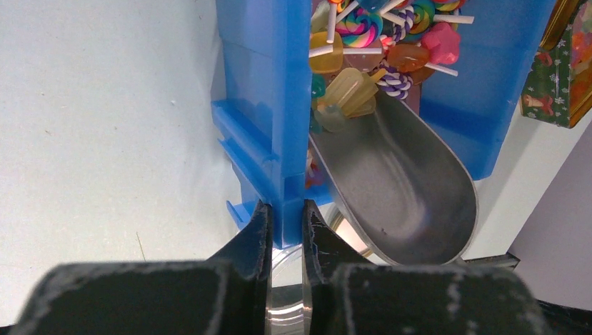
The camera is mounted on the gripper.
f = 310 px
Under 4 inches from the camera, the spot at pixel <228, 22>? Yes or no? no
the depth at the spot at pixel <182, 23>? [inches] It's roughly 7.0 inches from the lens.
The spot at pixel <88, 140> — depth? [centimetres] It's 18.1 centimetres away.
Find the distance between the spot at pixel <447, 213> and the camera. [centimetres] 18.6 centimetres from the camera.
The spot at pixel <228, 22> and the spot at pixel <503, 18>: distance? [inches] I get 5.8 inches.
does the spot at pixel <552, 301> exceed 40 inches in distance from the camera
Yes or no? no
